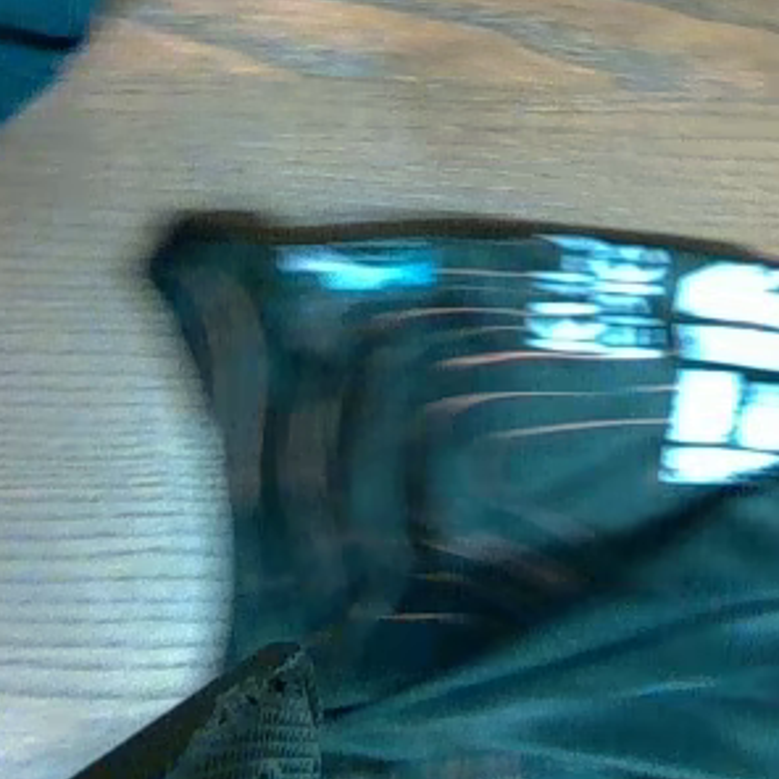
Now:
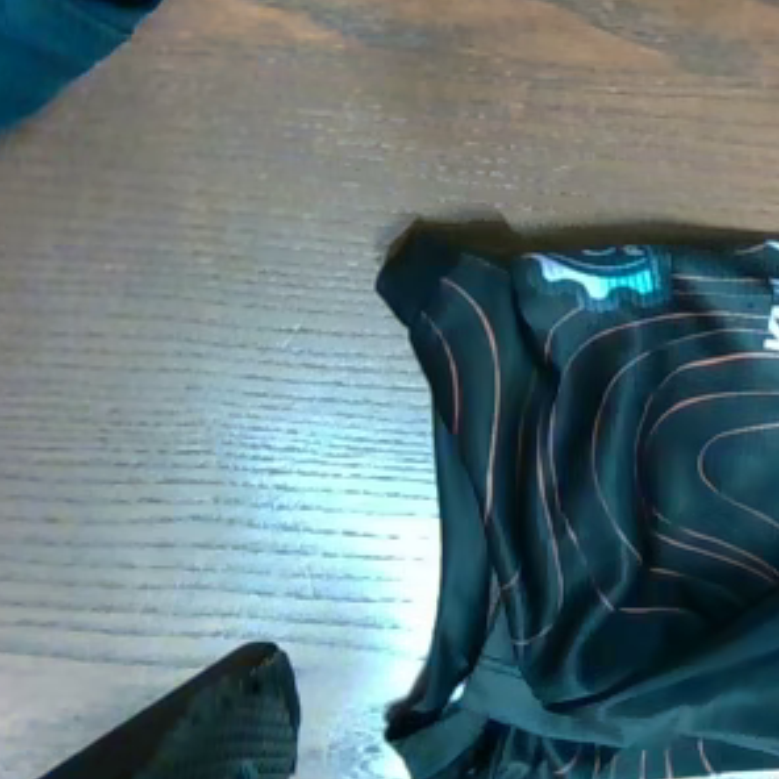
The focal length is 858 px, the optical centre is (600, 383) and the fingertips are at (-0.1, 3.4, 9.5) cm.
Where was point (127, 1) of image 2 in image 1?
[47, 44]
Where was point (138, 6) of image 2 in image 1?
[58, 48]
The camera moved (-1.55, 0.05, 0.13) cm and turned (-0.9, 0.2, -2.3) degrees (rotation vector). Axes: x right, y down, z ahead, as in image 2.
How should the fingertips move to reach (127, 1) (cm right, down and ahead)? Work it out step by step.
Same point in image 1: (47, 44)
Lens distortion: small
Without the rotation = (47, 44) rotated by (0.9, -0.2, 2.3) degrees = (54, 5)
Parallax in x = 54 − 127 = -73 px
Pixels from centre = 54 − 600 = -546 px
Depth = (focal length × move right − pixels from centre × move ahead) ÷ parallax = (858 × (-1.55) − (-546) × 0.13) ÷ (-73) = (-1329.9 − (-70.98)) ÷ (-73) = -1258.92 ÷ (-73) = 17.2 cm
Right of the camera ≈ -9.6 cm
Down from the camera ≈ -7.8 cm
Offset = (right, down, depth) − fingertips = (-9.6, -7.8, 17.2) − (-0.1, 3.4, 9.5) = (-9.5, -11.2, 7.7) cm
Between the fingers? no
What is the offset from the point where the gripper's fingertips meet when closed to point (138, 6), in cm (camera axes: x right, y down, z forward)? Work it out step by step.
Same point in image 1: (58, 48)
Lens distortion: small
Without the rotation = (58, 48) rotated by (0.9, -0.2, 2.3) degrees = (65, 10)
Parallax in x = 65 − 138 = -73 px
Pixels from centre = 65 − 600 = -535 px
Depth = (focal length × move right − pixels from centre × move ahead) ÷ parallax = (858 × (-1.55) − (-535) × 0.13) ÷ (-73) = (-1329.9 − (-69.55)) ÷ (-73) = -1260.35 ÷ (-73) = 17.3 cm
Right of the camera = (x − centre x) × depth ÷ focal length = (138 − 600) × 17.3 ÷ 858 = -9.3 cm
Down from the camera = (y − centre y) × depth ÷ focal length = (6 − 383) × 17.3 ÷ 858 = -7.6 cm
Offset = (right, down, depth) − fingertips = (-9.3, -7.6, 17.3) − (-0.1, 3.4, 9.5) = (-9.2, -11.0, 7.8) cm
Between the fingers? no
